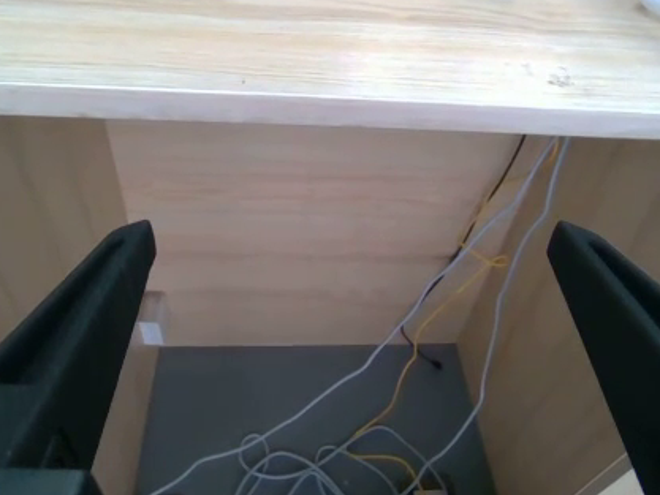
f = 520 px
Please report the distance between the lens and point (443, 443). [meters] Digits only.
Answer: 1.158
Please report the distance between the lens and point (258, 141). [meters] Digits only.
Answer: 0.854
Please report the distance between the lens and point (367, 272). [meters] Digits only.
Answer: 1.118
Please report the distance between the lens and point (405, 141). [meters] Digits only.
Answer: 0.885
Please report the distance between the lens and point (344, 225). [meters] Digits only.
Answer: 1.010
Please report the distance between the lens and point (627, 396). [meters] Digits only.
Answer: 0.102
